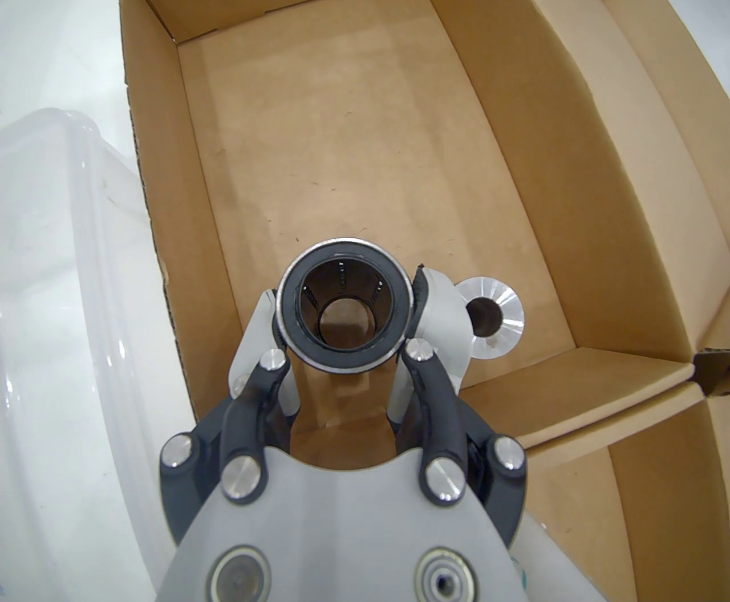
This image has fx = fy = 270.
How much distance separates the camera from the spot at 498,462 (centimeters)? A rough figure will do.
6 cm.
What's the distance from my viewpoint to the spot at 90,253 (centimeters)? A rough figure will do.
8 cm.
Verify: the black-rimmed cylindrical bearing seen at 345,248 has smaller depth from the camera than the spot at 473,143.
Yes.
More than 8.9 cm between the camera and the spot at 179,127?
Yes.
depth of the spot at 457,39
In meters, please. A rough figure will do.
0.18 m.
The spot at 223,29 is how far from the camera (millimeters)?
196 mm.
